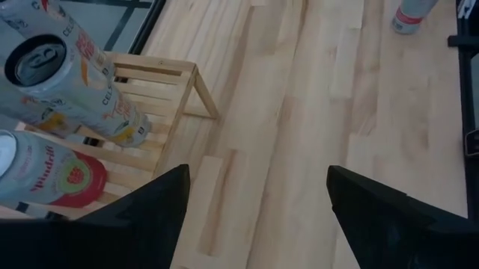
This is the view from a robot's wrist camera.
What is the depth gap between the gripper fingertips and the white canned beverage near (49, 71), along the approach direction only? ~10.9 centimetres
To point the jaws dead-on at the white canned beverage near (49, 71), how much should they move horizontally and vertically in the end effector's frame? Left 17.0 centimetres, up 3.9 centimetres
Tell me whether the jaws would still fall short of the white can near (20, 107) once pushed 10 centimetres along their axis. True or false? True
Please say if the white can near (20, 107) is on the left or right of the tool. Left
